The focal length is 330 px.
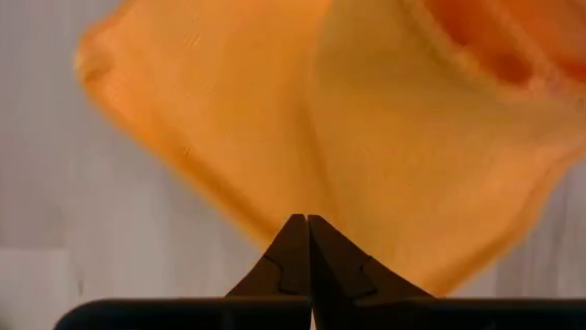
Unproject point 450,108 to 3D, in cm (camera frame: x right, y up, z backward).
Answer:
(6.5, 2.3, -14.0)

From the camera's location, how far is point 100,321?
0.034 m

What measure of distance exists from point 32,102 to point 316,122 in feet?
0.426

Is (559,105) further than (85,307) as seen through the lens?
Yes

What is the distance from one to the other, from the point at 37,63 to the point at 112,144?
0.049 meters

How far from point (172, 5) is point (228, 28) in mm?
25

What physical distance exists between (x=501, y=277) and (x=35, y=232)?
0.725ft

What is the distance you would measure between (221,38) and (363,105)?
2.58 inches

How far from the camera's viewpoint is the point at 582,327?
3.7 centimetres

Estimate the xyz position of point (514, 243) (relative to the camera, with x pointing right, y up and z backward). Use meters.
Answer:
(0.100, -0.036, -0.154)

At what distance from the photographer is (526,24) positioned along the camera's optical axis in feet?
0.463

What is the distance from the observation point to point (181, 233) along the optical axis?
0.501 ft

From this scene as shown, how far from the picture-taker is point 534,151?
14.4cm

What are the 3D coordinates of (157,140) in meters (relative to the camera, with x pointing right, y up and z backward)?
(-0.058, 0.010, -0.139)

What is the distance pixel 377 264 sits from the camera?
72 millimetres

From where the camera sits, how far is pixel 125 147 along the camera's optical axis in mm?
148

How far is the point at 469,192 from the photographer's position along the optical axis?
5.69 inches

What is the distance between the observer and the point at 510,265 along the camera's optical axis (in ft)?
0.512

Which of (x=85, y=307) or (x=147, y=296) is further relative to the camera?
(x=147, y=296)

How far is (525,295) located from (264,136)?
142 millimetres

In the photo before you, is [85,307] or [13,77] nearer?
[85,307]
